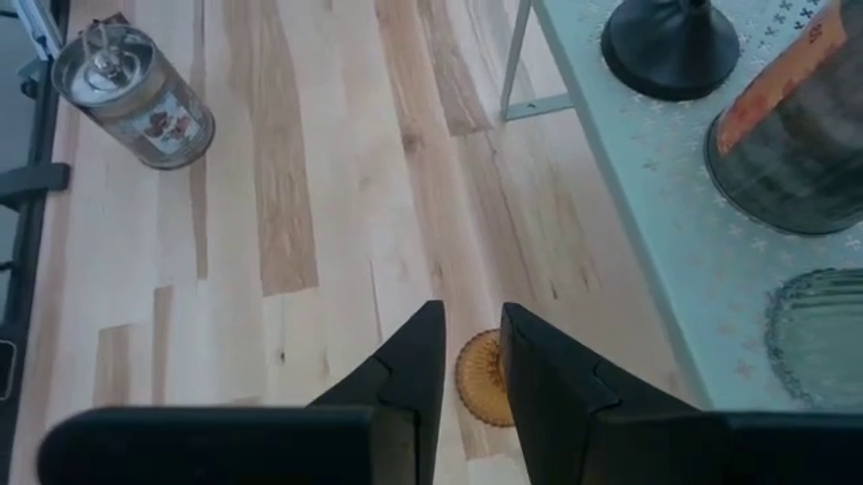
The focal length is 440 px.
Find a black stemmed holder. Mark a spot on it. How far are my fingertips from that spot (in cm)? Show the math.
Where the fingertips would meet: at (475, 319), depth: about 10.9 cm
Black stemmed holder: at (669, 38), depth: about 21.2 cm
Forward = object depth - fingertip depth = 21.2 - 10.9 = 10.3 cm
Right of the fingertips: about 10.5 cm
Down from the fingertips: about -12.0 cm
Total distance = sqrt(forward^2 + right^2 + down^2) = sqrt(10.3^2 + 10.5^2 + (-12.0)^2) = 19.0 cm
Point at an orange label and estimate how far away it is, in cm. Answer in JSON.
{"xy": [823, 39], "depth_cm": 14.7}
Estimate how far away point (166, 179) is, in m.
0.39
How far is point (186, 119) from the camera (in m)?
0.36
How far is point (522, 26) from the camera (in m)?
0.30
